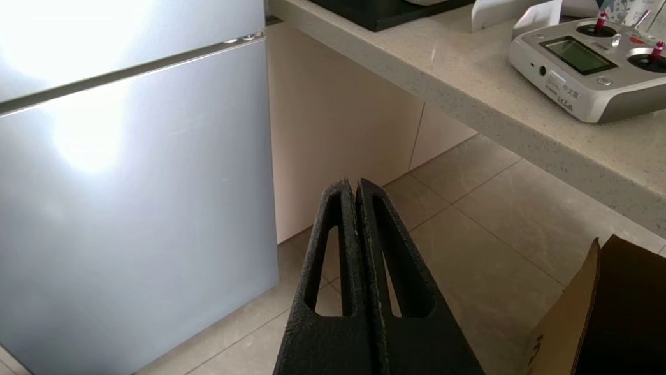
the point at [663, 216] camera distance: 41.2 cm
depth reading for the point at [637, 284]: 98.2 cm
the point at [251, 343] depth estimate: 113.4 cm
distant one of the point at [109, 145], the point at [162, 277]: the point at [162, 277]
